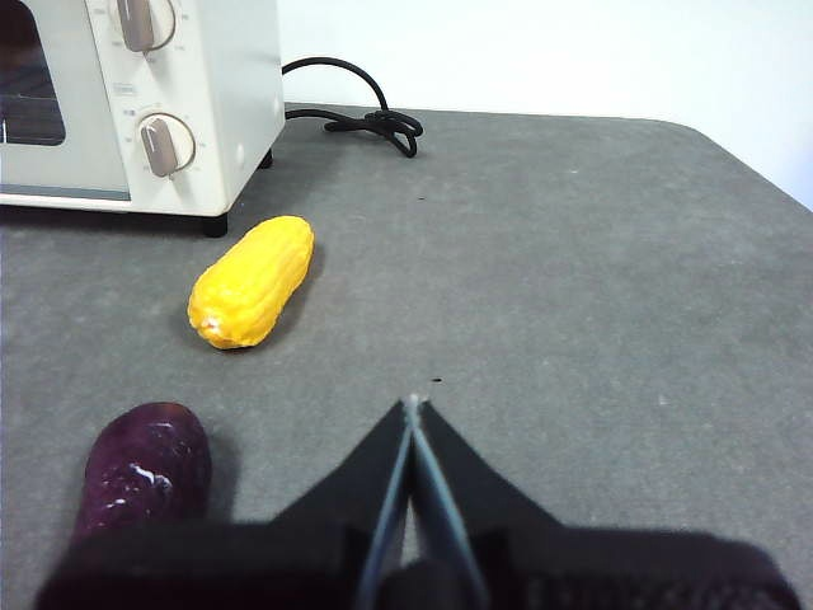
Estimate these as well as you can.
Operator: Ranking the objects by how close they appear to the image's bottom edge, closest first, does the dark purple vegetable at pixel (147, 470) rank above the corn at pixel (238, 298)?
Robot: yes
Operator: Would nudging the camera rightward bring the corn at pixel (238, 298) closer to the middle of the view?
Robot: no
